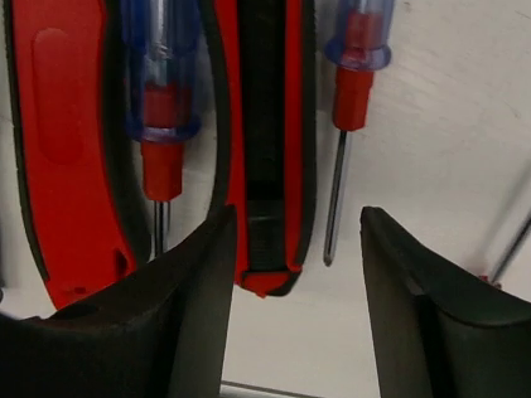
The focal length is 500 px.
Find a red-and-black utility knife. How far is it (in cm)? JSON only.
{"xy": [80, 195], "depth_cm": 15.9}
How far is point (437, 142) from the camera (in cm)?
18.1
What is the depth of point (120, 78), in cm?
14.9
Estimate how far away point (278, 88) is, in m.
0.152
